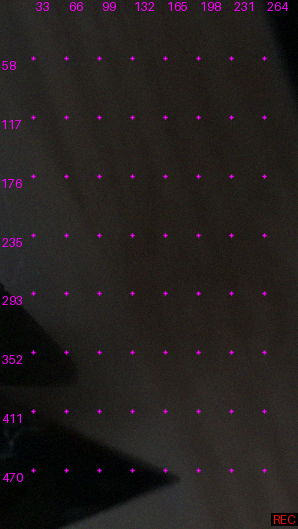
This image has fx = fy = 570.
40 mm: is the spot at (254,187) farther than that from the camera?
Yes.
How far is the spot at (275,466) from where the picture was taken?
109 mm.
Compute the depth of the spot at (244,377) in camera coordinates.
107 mm.
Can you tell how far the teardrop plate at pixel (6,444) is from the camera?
125 mm.
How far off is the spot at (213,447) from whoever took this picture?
113 mm.
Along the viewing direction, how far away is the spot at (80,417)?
122 mm.
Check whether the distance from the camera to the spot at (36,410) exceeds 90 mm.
Yes.
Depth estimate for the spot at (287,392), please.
105 mm.
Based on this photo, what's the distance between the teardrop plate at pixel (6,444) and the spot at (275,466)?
60 mm.
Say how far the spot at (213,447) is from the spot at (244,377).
18 mm.
